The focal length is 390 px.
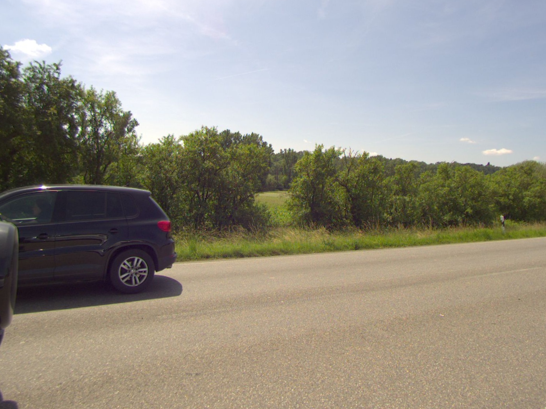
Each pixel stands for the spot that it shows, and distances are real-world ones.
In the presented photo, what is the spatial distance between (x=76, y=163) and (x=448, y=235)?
1533 centimetres

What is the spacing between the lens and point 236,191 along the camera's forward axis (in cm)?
1830

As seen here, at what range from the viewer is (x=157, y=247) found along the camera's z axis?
6.15 meters

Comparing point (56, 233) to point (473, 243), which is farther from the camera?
point (473, 243)

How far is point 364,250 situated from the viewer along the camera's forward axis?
1130 cm

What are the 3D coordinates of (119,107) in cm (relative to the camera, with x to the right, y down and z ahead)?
(-716, -434, 1755)

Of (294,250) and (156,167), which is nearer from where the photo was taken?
(294,250)

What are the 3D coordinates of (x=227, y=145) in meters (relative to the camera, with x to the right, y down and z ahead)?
(-2.20, -2.76, 18.55)

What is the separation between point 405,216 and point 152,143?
1815 cm

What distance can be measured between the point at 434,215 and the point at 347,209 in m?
6.94

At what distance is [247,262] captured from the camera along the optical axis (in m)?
8.82

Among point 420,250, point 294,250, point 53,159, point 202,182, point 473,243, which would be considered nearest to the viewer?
point 294,250

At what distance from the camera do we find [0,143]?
13.6 meters

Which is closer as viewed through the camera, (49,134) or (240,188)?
(49,134)

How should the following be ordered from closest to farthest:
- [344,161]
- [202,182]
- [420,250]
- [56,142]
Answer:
[420,250]
[56,142]
[202,182]
[344,161]

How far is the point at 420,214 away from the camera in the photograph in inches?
1112

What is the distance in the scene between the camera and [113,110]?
58.0 ft

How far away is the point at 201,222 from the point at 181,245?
51 centimetres

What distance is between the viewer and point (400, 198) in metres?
25.6

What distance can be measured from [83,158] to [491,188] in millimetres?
27564

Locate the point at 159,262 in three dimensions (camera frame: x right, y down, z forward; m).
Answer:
(-1.82, 0.89, 6.08)

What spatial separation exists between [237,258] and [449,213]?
23638mm

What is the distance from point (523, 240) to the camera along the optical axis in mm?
15412
